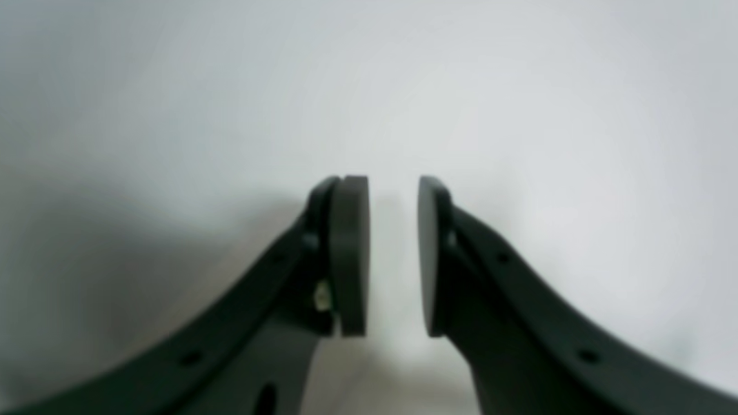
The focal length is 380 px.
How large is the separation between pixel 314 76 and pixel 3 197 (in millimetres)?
149

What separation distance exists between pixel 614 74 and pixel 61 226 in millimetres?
248

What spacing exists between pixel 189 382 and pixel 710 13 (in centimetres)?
23.2

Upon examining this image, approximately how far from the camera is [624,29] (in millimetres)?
161

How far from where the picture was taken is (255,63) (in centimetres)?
17.6

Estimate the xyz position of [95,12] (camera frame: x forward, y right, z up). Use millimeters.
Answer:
(190, -130, 93)

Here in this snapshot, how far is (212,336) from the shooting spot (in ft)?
0.20

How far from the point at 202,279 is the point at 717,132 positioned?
0.728 feet

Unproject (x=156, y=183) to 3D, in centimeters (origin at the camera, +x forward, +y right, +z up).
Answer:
(17.0, -9.2, 1.0)

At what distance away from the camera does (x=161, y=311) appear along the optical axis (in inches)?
6.24

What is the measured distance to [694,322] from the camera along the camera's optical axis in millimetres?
135

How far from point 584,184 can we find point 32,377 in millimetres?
240

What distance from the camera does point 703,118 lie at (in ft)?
0.49

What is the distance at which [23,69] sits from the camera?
0.614 ft

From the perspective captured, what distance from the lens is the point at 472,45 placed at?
167 mm

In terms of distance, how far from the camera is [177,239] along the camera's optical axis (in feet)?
0.54

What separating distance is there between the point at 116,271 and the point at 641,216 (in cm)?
21.8

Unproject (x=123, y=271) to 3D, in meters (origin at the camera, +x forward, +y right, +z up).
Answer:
(0.164, -0.103, -0.027)
